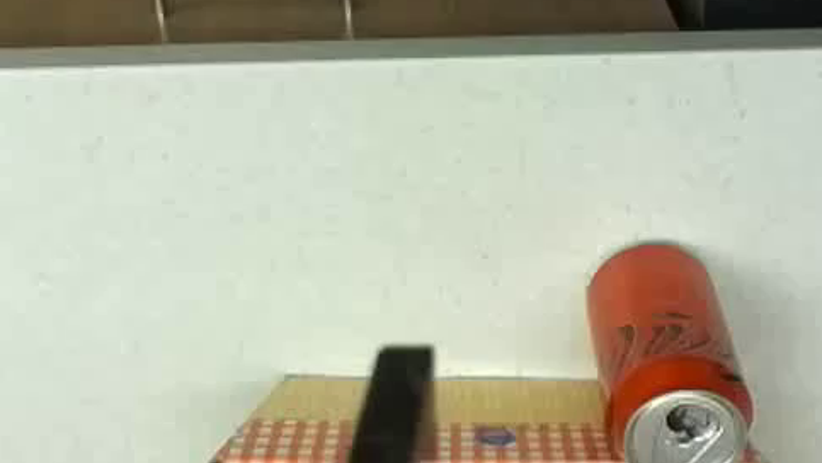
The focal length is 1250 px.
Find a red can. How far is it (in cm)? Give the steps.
Location: (671, 373)
Endpoints: (602, 386), (730, 344)
Apparent size = √((730 - 602)² + (386 - 344)²) = 135 px
True size ≈ 6.0 cm
Depth = focal length × true size / apparent size = 1250 × 6.0 / 135 = 55.6 cm
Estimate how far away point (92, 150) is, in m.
0.595
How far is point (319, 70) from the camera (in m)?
0.579
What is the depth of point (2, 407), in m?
0.665
